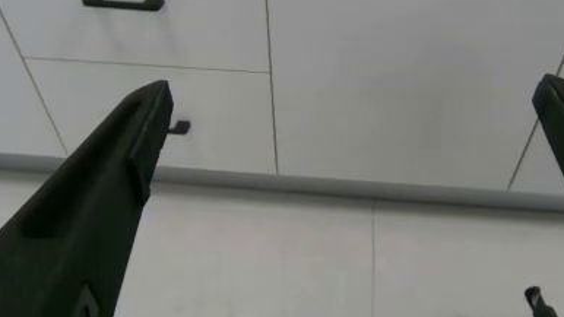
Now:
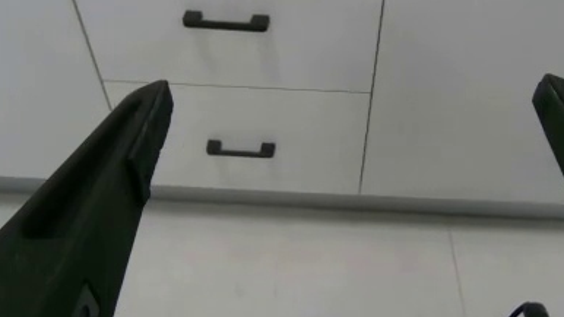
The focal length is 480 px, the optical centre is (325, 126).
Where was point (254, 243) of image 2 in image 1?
[181, 219]
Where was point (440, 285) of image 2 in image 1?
[353, 264]
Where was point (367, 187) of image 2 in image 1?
[284, 167]
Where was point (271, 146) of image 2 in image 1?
[186, 124]
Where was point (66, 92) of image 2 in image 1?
out of view
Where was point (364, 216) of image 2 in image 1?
[290, 197]
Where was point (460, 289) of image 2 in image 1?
[372, 269]
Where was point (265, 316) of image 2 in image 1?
[179, 286]
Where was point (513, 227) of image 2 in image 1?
[435, 212]
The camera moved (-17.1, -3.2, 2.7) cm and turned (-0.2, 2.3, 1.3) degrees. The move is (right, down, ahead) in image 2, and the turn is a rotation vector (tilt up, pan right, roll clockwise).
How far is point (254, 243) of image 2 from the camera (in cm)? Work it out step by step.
Same point in image 1: (181, 219)
Lens distortion: small
Corrected for the turn = (181, 219) rotated by (0.2, -2.3, -1.3) degrees = (162, 222)
Shift in x = 162 - 254 = -92 px
Pixels from centre = 162 - 325 = -163 px
Depth = (focal length · move right - pixels from centre · move ahead) / shift = (480 · (-17.1) - (-163) · 2.7) / (-92) = (-8208 - (-440.1)) / (-92) = -7767.9 / (-92) = 84.4 cm
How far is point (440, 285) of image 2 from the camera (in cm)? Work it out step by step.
Same point in image 1: (353, 264)
Lens distortion: small
Corrected for the turn = (353, 264) rotated by (0.2, -2.3, -1.3) degrees = (337, 262)
Shift in x = 337 - 440 = -103 px
Pixels from centre = 337 - 325 = 12 px
Depth = (focal length · move right - pixels from centre · move ahead) / shift = (480 · (-17.1) - 12 · 2.7) / (-103) = (-8208 - 32.4) / (-103) = -8240.4 / (-103) = 80.0 cm
